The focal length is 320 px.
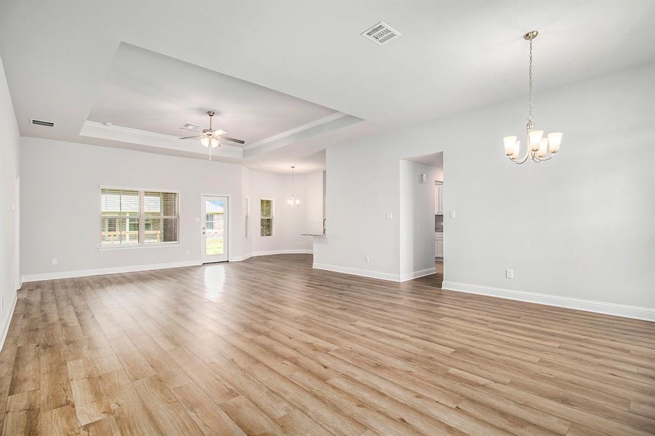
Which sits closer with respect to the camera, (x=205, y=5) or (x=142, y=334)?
(x=205, y=5)

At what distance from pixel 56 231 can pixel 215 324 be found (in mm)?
5599

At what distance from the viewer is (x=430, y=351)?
2959 mm

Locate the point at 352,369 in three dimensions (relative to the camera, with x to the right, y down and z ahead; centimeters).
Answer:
(21, 123, 262)

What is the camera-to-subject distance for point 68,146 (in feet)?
23.2

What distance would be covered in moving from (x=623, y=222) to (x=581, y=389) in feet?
9.16

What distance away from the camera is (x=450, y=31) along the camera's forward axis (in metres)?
3.14

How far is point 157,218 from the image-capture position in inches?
328

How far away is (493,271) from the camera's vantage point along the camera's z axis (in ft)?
16.8

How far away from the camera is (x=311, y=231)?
12375 millimetres

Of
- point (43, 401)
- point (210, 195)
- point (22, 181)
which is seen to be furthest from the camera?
point (210, 195)

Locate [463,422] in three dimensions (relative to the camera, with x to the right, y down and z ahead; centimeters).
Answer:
(81, 122, 192)

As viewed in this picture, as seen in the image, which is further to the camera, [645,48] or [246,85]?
[246,85]

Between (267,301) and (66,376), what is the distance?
2609 mm

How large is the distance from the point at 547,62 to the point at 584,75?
79 cm

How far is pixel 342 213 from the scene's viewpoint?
24.7 feet

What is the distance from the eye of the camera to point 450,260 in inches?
223

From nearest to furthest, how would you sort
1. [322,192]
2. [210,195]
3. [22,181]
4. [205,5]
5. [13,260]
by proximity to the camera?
1. [205,5]
2. [13,260]
3. [22,181]
4. [210,195]
5. [322,192]

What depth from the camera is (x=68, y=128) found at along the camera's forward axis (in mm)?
6086

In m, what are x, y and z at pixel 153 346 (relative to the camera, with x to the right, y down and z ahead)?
(-1.69, 1.25, 3.12)

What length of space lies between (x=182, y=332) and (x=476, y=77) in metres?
4.71

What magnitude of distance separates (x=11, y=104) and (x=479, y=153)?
7.12 metres

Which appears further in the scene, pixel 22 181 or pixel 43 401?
pixel 22 181
